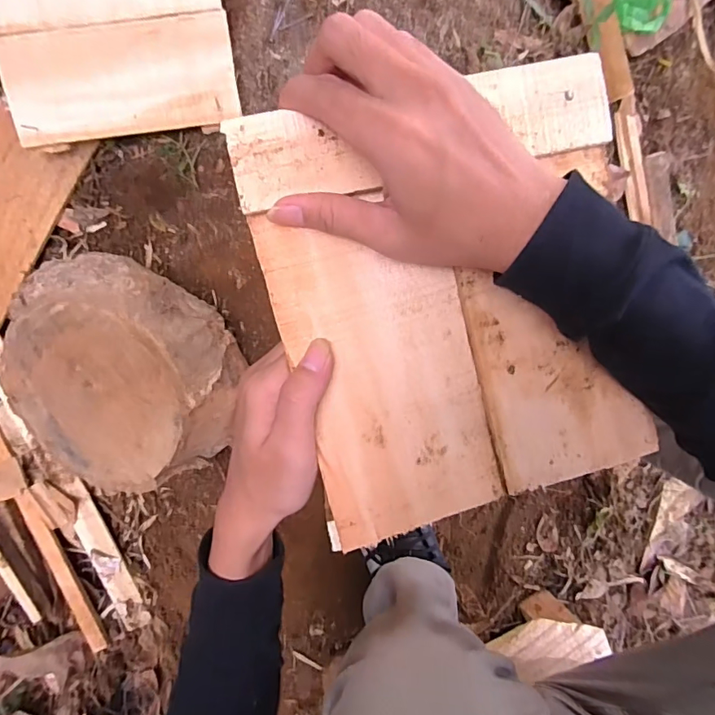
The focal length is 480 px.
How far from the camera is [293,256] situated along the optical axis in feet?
0.890

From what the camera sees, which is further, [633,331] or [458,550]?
[458,550]

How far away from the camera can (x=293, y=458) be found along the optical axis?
265 millimetres

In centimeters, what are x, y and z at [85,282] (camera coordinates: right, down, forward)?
(-24.9, -6.8, 46.0)

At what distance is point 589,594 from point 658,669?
346 mm

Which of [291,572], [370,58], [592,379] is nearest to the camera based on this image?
[370,58]

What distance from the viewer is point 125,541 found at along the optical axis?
0.737 m

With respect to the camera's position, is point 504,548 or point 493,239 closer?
point 493,239

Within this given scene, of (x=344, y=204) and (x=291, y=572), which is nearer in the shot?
(x=344, y=204)

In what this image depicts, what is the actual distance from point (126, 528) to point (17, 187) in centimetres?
48.2

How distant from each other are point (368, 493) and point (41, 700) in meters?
0.873

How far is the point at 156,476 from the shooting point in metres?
0.482

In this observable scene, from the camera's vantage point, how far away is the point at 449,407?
0.289 metres

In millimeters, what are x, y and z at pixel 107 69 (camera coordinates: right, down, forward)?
(-267, -308, 552)

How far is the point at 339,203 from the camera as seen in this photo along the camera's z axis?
24.9cm

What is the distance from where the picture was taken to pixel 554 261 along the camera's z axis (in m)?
0.227

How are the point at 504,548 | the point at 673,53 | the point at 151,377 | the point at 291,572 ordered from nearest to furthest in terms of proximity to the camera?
the point at 151,377
the point at 291,572
the point at 504,548
the point at 673,53

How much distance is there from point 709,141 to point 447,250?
93.4 cm

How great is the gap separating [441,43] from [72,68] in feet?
1.370

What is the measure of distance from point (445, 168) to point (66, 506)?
765mm

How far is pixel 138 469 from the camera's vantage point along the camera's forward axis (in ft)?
1.579

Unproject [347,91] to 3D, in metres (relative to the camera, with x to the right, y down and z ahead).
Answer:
(-0.004, -0.119, 0.225)

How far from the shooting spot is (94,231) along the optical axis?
24.60 inches
